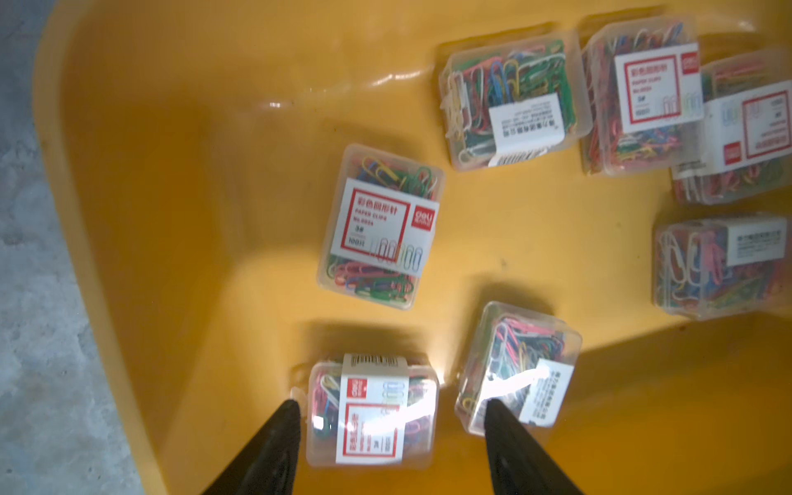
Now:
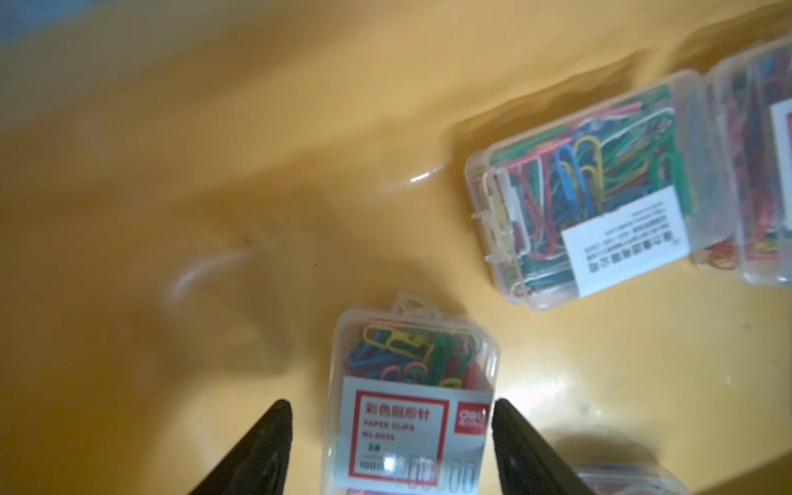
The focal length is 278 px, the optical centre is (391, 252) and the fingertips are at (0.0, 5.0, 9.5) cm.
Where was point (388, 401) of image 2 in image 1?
[372, 198]
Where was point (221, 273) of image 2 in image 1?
[272, 118]
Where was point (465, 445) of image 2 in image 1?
[417, 236]
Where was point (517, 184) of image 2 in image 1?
[468, 84]
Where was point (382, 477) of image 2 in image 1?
[362, 251]
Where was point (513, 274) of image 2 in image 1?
[461, 146]
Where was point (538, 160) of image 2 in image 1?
[481, 70]
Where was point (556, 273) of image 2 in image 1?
[487, 146]
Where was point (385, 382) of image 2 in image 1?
[371, 185]
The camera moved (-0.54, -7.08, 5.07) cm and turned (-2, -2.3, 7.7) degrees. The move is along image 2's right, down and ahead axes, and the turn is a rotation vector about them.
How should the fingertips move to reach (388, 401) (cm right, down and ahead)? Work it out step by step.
In image 1: (372, 198)
Lens distortion: small
With the camera's turn undone = (372, 198) rotated by (2, 2.3, -7.7) degrees = (375, 190)
Disparity in y = 190 − 401 = -211 px
Pixels from centre = 190 − 252 = -62 px
Depth = (focal length × move down − pixels from centre × move ahead) ÷ disparity = (278 × (-7.08) − (-62) × 5.07) ÷ (-211) = (-1968.24 − (-314.34)) ÷ (-211) = -1653.9 ÷ (-211) = 7.8 cm
Right of the camera ≈ -0.1 cm
Down from the camera ≈ 3.9 cm
Offset = (right, down, depth) − fingertips = (-0.1, 3.9, 7.8) − (0.0, 5.0, 9.5) = (-0.1, -1.1, -1.7) cm
Would closing now pinch that exact spot? maybe
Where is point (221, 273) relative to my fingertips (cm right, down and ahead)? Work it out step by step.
In image 1: (272, 118)
Lens distortion: small, but non-square pixels can throw off triangulation
Estimated depth ≈ 10.2 cm
Right of the camera = (x − centre x) × depth ÷ focal length = (221 − 391) × 10.2 ÷ 278 = -6.2 cm
Down from the camera = (y − centre y) × depth ÷ focal length = (273 − 252) × 10.2 ÷ 278 = 0.8 cm
Offset = (right, down, depth) − fingertips = (-6.2, 0.8, 10.2) − (0.0, 5.0, 9.5) = (-6.2, -4.2, 0.7) cm
Would closing now pinch that exact spot? no
